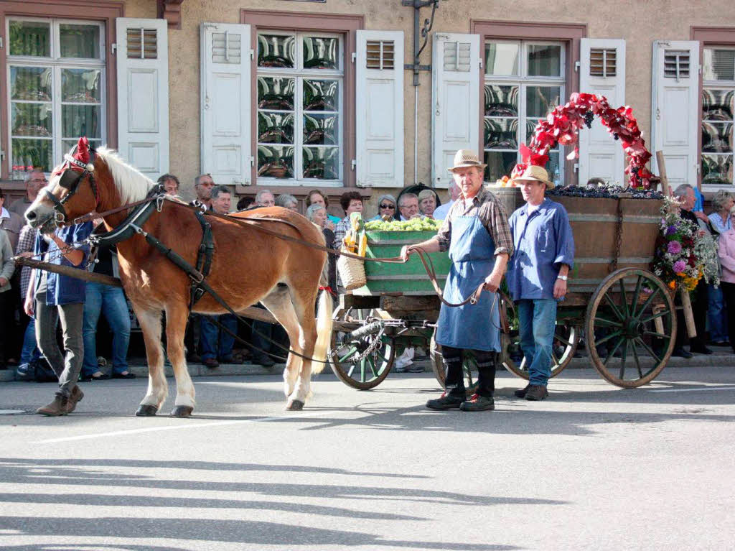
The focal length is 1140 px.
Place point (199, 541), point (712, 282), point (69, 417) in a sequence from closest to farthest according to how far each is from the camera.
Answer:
point (199, 541) → point (69, 417) → point (712, 282)

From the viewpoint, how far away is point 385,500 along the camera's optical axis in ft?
18.8

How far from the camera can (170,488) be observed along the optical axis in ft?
19.5

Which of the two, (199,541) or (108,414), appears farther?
(108,414)

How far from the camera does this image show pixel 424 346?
10.0 metres

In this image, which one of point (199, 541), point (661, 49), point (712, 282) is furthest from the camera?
point (661, 49)

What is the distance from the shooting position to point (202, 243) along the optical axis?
27.8 feet

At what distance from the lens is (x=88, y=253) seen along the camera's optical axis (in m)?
9.38

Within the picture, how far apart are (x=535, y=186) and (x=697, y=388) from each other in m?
2.53

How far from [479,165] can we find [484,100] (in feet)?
27.5

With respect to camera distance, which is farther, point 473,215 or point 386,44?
point 386,44

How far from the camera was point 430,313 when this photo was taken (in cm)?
975

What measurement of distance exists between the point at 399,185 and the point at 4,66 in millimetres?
5489

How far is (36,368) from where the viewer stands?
11.7 metres

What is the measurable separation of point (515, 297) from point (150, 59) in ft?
24.7

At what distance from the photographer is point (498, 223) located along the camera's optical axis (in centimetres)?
857

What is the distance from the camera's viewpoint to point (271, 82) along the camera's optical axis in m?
16.0

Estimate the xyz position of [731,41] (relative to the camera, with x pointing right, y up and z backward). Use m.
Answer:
(5.51, 3.55, -17.31)

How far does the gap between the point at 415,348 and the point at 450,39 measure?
4.92 metres

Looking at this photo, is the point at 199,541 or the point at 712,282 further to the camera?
the point at 712,282

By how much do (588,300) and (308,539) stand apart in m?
5.70

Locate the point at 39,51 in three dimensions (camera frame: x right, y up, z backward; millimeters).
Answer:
(-4359, 2973, -15164)

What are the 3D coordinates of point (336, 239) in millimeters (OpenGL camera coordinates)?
(-345, 406, -12922)
